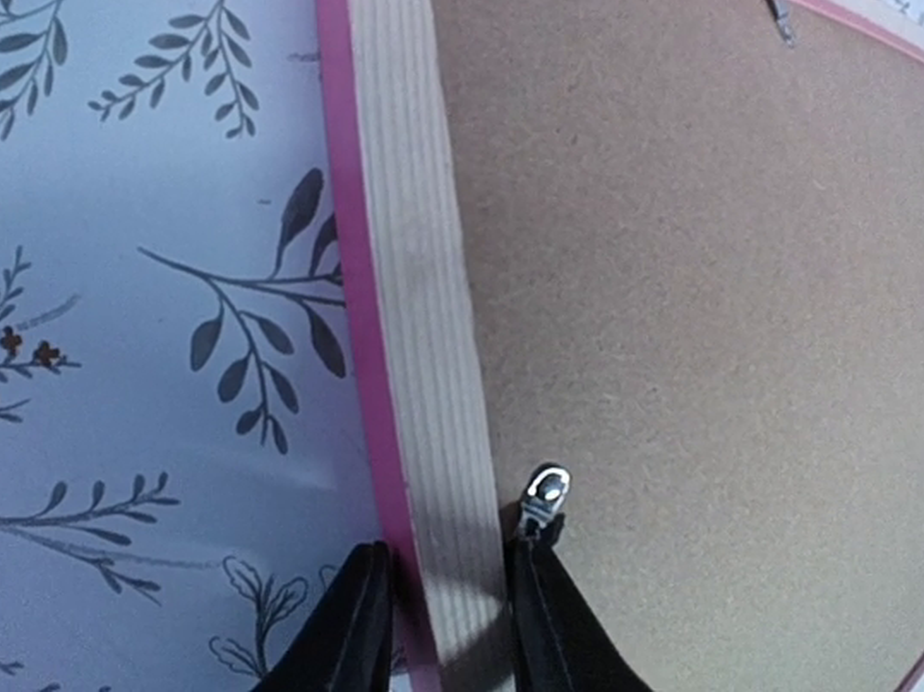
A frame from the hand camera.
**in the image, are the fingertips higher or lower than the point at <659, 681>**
Higher

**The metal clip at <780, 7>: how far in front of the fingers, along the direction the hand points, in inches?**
4.8 inches

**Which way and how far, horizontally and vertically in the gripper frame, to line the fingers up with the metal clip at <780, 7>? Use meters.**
Right: 0.110 meters; up: 0.098 meters

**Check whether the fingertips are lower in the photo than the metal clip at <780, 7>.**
Yes

